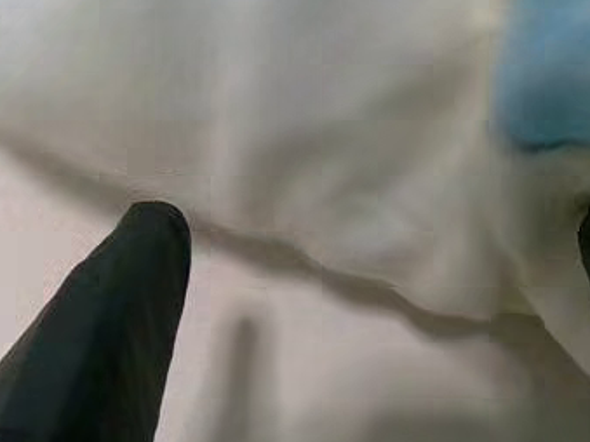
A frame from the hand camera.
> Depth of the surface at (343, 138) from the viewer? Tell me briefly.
The depth of the surface at (343, 138) is 4.3 inches.
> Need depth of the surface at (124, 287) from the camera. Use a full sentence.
In this image, the depth of the surface at (124, 287) is roughly 3.3 inches.
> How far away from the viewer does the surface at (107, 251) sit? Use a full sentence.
From where the picture was taken, the surface at (107, 251) is about 3.6 inches away.
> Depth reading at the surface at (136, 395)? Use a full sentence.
The image puts the surface at (136, 395) at a depth of 3.2 inches.
